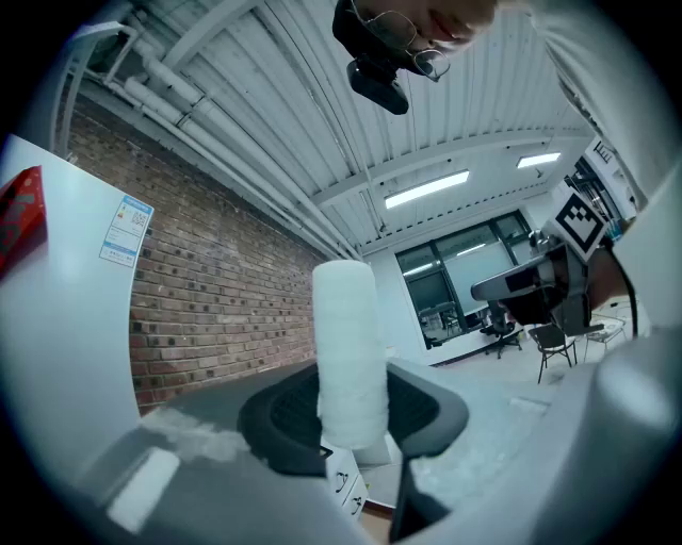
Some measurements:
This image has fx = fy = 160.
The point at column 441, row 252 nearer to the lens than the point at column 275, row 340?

Nope

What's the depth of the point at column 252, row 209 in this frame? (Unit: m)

About 1.34 m

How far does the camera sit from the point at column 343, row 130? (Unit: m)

About 1.21 m

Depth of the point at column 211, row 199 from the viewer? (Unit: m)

About 0.93 m

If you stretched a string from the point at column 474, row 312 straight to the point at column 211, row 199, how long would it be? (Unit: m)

About 4.18 m

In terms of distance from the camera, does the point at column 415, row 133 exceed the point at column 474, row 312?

Nope

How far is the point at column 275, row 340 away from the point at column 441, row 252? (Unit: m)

About 3.47 m

